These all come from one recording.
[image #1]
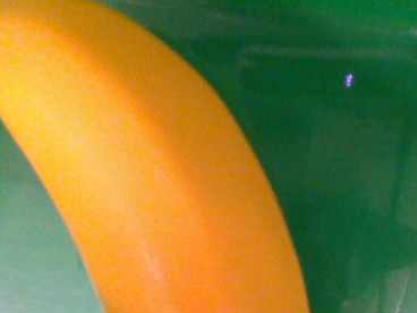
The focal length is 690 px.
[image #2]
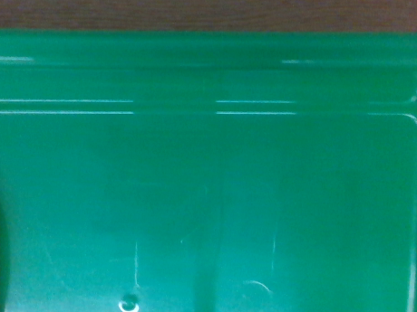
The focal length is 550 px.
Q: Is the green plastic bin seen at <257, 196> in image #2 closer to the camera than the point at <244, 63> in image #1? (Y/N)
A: N
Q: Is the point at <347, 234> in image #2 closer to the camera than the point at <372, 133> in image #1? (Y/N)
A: N
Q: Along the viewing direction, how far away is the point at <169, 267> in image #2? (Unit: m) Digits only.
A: 0.331
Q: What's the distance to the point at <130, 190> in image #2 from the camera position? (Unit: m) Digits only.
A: 0.324
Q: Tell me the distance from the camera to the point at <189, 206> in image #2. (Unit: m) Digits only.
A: 0.328
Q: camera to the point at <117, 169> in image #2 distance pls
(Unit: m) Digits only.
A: 0.322
